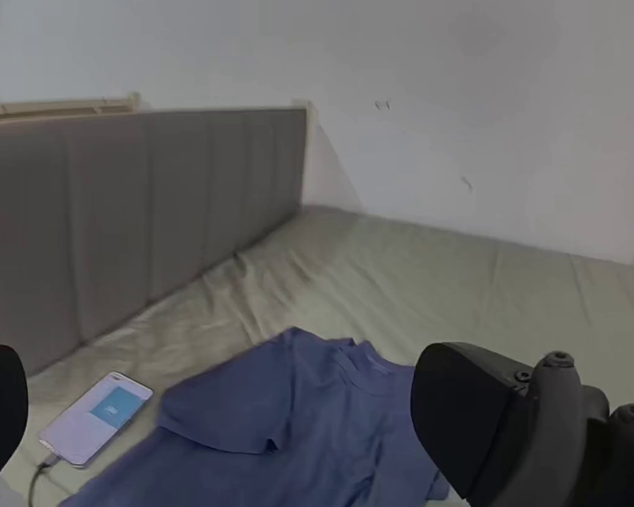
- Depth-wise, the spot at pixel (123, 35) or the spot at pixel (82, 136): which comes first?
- The spot at pixel (82, 136).
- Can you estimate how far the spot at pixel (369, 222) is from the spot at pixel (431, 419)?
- 1068 millimetres.
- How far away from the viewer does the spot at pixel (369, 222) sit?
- 1138 millimetres.
